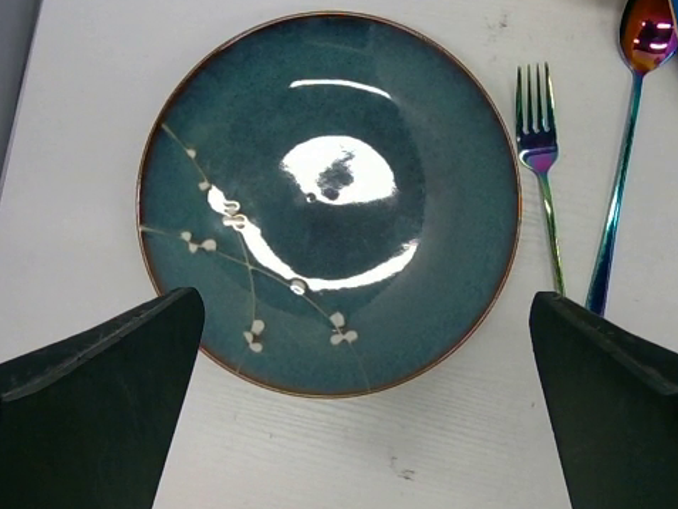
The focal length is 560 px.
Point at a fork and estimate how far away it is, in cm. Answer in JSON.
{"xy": [536, 125], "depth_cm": 32.5}
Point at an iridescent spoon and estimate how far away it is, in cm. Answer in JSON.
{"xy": [650, 43], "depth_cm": 31.0}
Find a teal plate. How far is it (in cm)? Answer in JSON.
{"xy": [327, 189], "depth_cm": 32.8}
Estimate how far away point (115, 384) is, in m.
0.103
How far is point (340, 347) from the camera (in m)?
0.315
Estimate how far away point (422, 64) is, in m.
0.309
